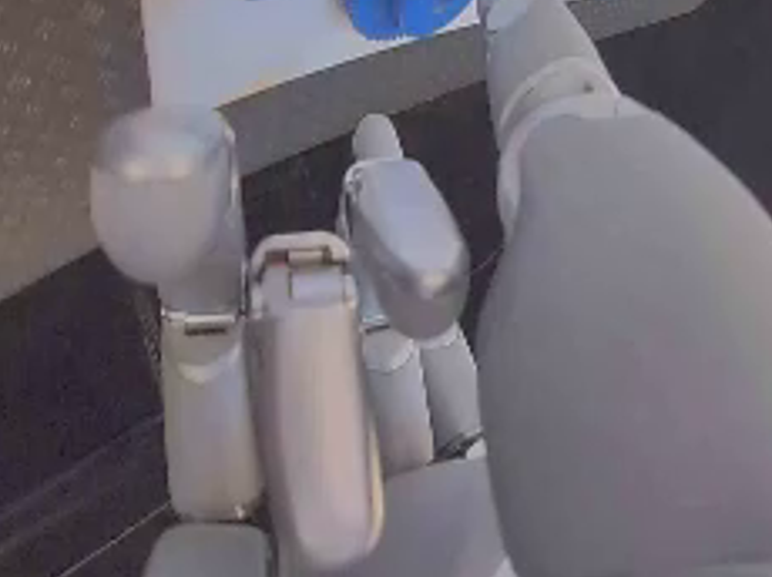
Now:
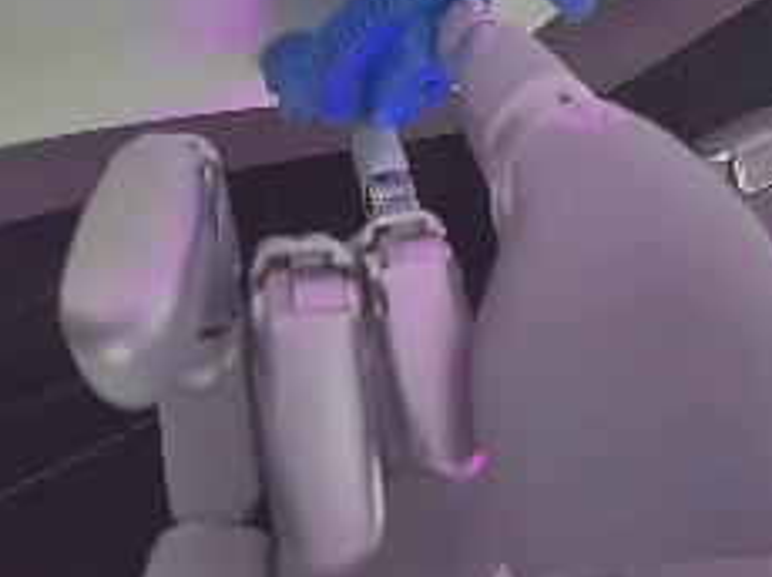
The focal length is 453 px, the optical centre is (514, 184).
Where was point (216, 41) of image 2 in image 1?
out of view
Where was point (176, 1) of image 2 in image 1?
out of view
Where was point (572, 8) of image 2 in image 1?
out of view
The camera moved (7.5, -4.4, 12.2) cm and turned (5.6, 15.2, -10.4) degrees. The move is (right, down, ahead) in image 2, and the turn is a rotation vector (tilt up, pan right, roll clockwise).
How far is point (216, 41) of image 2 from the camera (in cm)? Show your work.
In image 1: out of view, so can't triangulate
Estimated depth ≈ 12.2 cm
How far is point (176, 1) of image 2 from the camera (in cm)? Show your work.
In image 1: out of view, so can't triangulate
Estimated depth ≈ 9.7 cm
